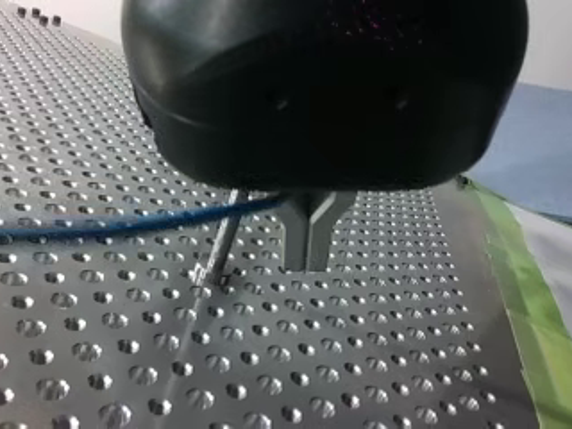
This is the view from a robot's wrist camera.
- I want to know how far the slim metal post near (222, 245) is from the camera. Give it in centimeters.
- 23.9 cm
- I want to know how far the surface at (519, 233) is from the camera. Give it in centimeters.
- 50.4 cm
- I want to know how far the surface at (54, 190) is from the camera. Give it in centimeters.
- 26.6 cm
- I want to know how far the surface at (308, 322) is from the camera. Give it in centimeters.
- 23.9 cm
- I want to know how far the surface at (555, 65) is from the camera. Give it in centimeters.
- 121.1 cm
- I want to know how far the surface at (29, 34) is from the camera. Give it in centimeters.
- 55.6 cm
